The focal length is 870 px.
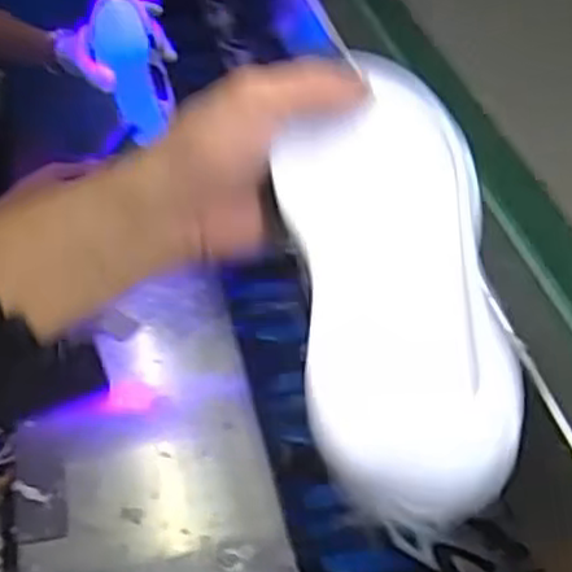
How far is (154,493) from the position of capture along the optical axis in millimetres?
767

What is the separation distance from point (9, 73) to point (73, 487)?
0.649 metres

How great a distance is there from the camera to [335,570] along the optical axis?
0.794 metres

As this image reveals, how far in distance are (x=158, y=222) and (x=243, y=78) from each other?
78mm

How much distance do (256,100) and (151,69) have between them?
1.944 feet

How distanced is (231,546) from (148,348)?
0.720 ft

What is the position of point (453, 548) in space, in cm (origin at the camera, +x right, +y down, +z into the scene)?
(13.6, 21.4, 75.2)

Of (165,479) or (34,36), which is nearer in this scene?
(165,479)

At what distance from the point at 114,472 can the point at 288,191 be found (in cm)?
45.8

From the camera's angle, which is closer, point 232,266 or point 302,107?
point 302,107

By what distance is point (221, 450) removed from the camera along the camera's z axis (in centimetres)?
80.9

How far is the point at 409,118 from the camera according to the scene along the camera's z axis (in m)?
0.387

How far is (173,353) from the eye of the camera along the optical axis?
2.872ft

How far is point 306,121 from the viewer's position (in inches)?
15.84

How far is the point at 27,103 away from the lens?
3.927ft

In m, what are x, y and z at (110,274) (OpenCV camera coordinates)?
(-0.086, -0.006, 0.421)

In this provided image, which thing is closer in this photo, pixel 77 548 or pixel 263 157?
pixel 263 157

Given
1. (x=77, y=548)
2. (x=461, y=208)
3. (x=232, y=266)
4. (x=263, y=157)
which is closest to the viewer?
(x=461, y=208)

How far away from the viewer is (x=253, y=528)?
2.490 feet

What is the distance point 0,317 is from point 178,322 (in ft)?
1.627

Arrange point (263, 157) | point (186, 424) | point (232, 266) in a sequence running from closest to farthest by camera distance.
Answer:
1. point (263, 157)
2. point (186, 424)
3. point (232, 266)

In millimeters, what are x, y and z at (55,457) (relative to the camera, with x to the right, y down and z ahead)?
(-205, 151, 771)

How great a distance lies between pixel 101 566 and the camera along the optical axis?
2.365ft
